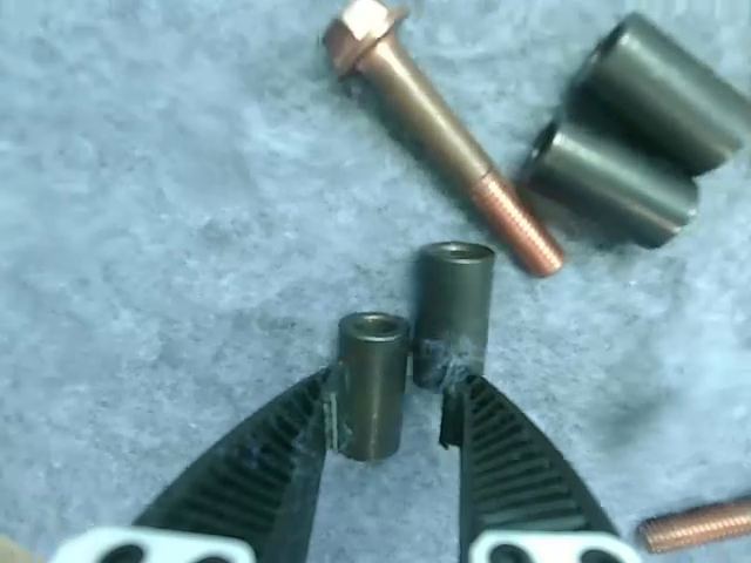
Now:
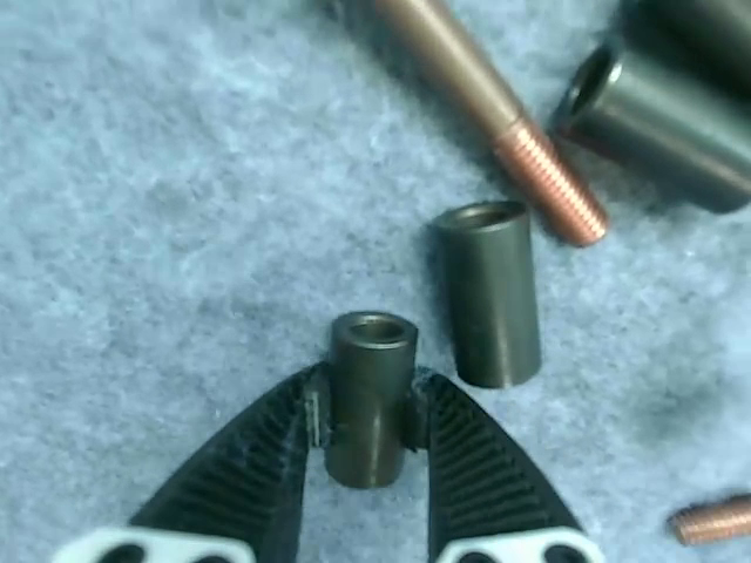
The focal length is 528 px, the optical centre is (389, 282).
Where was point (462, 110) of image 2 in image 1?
[446, 167]
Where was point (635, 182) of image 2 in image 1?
[585, 224]
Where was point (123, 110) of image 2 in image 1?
[187, 167]
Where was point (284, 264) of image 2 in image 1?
[304, 288]
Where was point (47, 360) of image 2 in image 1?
[104, 369]
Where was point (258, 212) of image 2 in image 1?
[286, 247]
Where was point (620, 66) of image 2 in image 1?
[561, 132]
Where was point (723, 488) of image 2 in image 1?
[683, 498]
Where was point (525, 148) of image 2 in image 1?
[493, 195]
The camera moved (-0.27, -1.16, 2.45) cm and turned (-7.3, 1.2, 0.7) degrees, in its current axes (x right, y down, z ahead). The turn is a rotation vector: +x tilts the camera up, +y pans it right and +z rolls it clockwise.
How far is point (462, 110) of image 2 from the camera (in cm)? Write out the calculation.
Same point in image 1: (446, 167)
Lens distortion: small
Without the rotation = (446, 167) rotated by (7.3, -1.2, -0.7) degrees = (435, 94)
Parallax in x = 435 - 462 = -27 px
Pixels from centre = 435 - 389 = 46 px
Depth = (focal length * move right - pixels from centre * move ahead) / parallax = (528 * (-0.27) - 46 * 2.45) / (-27) = (-142.56 - 112.7) / (-27) = -255.26 / (-27) = 9.5 cm
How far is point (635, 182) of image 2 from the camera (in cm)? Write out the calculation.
Same point in image 1: (585, 224)
Lens distortion: small
Without the rotation = (585, 224) rotated by (7.3, -1.2, -0.7) degrees = (576, 153)
Parallax in x = 576 - 635 = -59 px
Pixels from centre = 576 - 389 = 187 px
Depth = (focal length * move right - pixels from centre * move ahead) / parallax = (528 * (-0.27) - 187 * 2.45) / (-59) = (-142.56 - 458.15) / (-59) = -600.71 / (-59) = 10.2 cm
